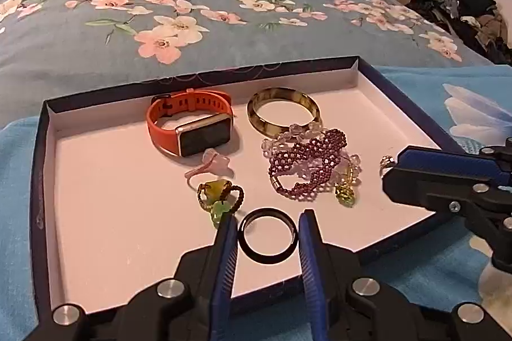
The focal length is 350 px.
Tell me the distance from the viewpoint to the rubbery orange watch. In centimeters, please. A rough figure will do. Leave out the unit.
24
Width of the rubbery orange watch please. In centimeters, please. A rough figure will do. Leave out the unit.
6
